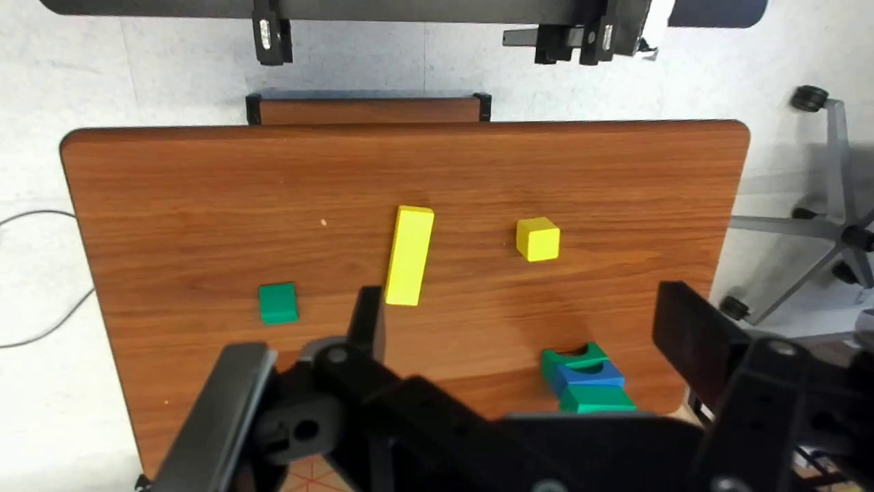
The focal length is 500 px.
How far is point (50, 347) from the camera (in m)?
1.157
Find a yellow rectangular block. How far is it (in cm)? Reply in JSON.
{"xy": [410, 255], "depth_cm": 43.9}
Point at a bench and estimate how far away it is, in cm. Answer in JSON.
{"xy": [205, 225], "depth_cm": 41.3}
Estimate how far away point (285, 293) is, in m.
0.442
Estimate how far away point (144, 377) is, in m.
0.454
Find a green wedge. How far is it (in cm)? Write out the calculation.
Position in the image: (597, 399)
Edges: (560, 399), (629, 399)
Size in the image = 629 - 560 = 69 px
Actual size ≈ 6.2 cm
Depth = focal length × actual size / size in the image = 500 × 6.2 / 69 = 44.9 cm
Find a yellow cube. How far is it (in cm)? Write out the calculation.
Position in the image: (539, 240)
Edges: (515, 239), (560, 239)
Size in the image = 560 - 515 = 45 px
Actual size ≈ 3.8 cm
Depth = focal length × actual size / size in the image = 500 × 3.8 / 45 = 42.2 cm
